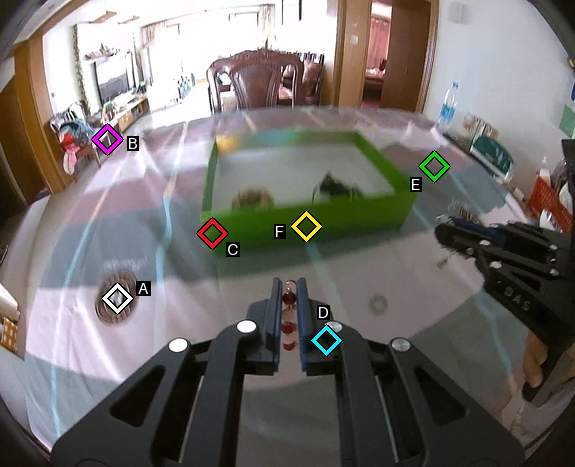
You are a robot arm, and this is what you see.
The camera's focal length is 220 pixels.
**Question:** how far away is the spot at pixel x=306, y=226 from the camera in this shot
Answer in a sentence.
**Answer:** Measured from the camera, the spot at pixel x=306, y=226 is 26.3 cm away.

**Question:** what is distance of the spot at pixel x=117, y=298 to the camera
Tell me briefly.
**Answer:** The spot at pixel x=117, y=298 sits 21.7 cm from the camera.

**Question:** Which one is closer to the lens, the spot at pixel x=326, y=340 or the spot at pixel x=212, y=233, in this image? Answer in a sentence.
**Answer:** In this photo, of the spot at pixel x=326, y=340 and the spot at pixel x=212, y=233, the one closer to the camera is the spot at pixel x=326, y=340.

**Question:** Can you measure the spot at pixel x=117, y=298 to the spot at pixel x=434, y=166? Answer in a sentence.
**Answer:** distance from the spot at pixel x=117, y=298 to the spot at pixel x=434, y=166 is roughly 67.0 cm

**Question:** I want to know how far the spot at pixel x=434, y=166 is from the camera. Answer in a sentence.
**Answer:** The spot at pixel x=434, y=166 is at a depth of 43.9 cm.

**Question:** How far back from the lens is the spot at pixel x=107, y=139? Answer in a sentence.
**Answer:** In this image, the depth of the spot at pixel x=107, y=139 is roughly 217.3 cm.

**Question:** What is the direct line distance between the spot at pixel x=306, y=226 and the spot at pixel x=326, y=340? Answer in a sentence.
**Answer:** distance from the spot at pixel x=306, y=226 to the spot at pixel x=326, y=340 is roughly 19.4 cm

